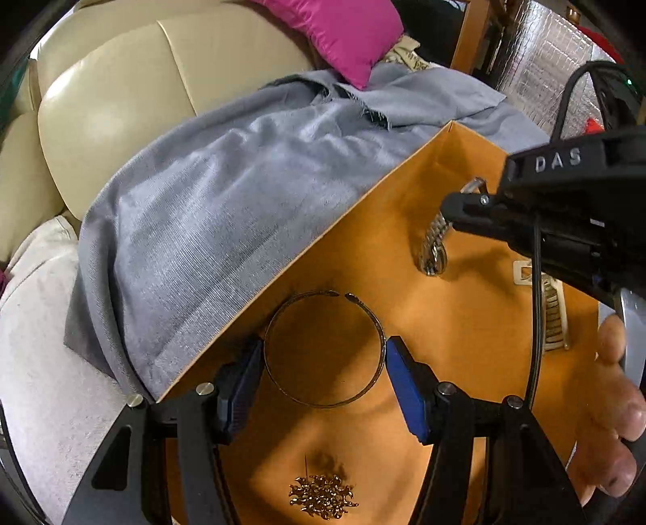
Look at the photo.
<question>For the spot at (522,223) and the orange box near (404,258), whose distance to the camera is larger?</question>
<answer>the orange box near (404,258)</answer>
<question>Find a grey cloth and give the pixel.</question>
<answer>(222,210)</answer>
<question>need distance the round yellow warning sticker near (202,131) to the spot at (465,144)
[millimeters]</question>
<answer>I can't see the round yellow warning sticker here.</answer>
